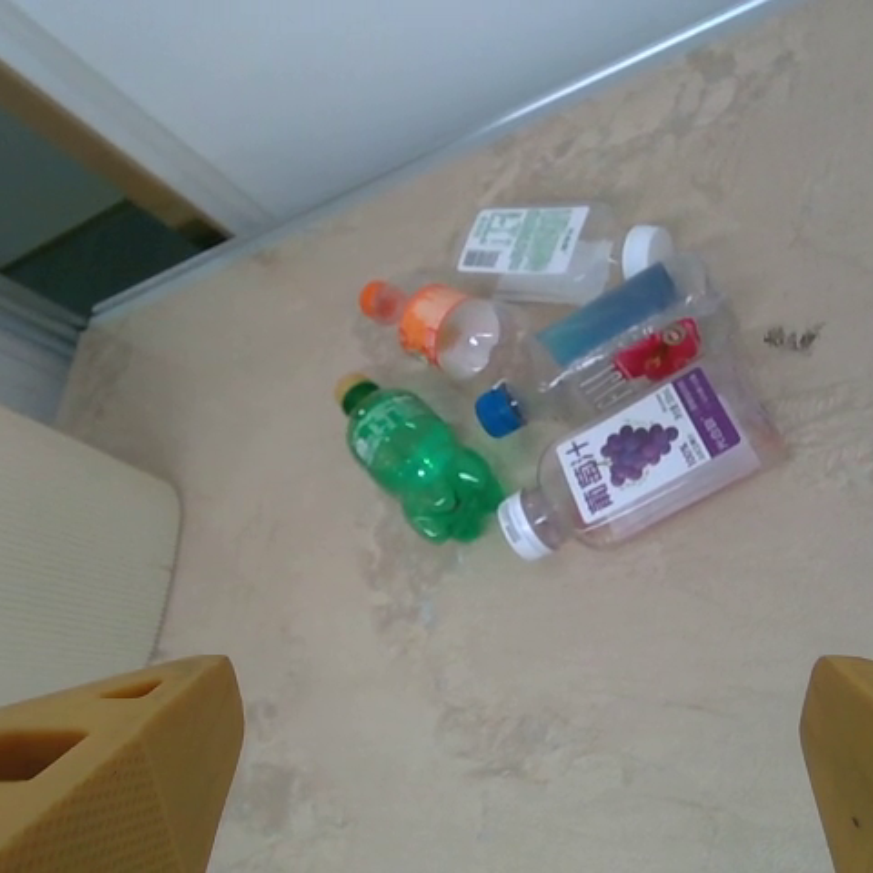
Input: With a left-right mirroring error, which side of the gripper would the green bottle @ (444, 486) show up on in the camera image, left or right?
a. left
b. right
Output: b.
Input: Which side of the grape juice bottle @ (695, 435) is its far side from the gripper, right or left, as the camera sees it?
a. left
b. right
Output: b.
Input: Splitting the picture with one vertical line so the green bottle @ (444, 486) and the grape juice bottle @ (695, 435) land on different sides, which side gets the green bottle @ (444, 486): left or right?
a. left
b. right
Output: a.
